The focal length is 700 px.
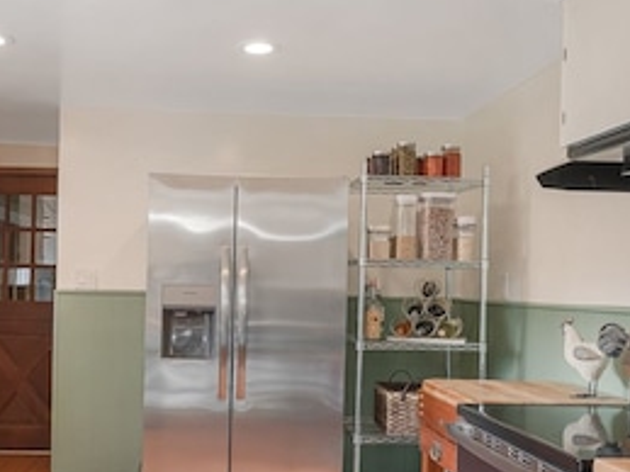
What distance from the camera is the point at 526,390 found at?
2819mm

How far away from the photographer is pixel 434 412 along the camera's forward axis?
9.28ft

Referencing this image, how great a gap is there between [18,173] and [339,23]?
3063mm

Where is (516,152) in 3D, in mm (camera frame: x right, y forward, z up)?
(939, 3598, 390)

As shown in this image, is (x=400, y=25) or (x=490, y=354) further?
(x=490, y=354)

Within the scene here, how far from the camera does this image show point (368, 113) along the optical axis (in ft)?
13.4

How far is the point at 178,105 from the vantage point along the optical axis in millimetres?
3880

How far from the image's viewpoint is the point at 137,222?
3.91 meters

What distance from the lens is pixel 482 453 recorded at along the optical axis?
6.83ft

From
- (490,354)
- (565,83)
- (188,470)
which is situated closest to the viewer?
(565,83)

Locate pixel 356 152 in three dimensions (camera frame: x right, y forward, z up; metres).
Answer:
(0.21, 4.14, 0.47)

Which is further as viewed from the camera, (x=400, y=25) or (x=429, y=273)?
(x=429, y=273)

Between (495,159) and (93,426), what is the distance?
2625 millimetres

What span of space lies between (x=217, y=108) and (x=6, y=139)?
1.80 metres

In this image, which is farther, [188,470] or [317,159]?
[317,159]

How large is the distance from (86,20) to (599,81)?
1.77 m

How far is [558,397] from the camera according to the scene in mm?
2647

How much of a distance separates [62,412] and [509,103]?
2.89m

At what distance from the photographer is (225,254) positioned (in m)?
3.20

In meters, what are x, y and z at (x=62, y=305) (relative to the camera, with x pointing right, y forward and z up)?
(-1.45, 3.80, -0.40)

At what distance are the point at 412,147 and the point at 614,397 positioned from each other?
4.78 ft

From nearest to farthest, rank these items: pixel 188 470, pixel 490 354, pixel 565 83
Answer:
pixel 565 83 → pixel 188 470 → pixel 490 354

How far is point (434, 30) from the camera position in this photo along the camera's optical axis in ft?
9.37
